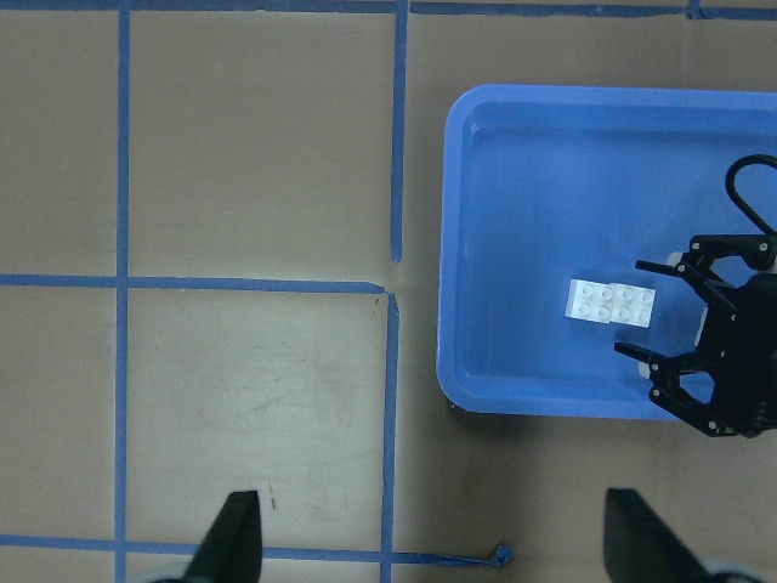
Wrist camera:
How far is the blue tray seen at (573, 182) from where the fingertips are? 38.6 cm.
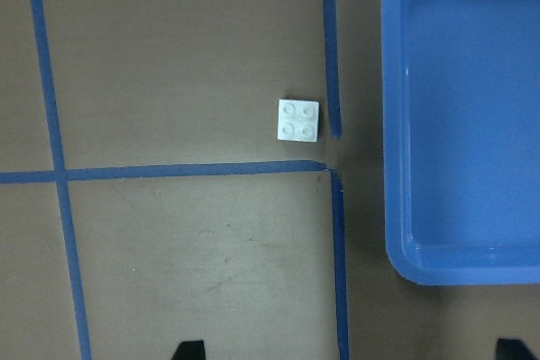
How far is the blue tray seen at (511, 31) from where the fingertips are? 31.9 cm.
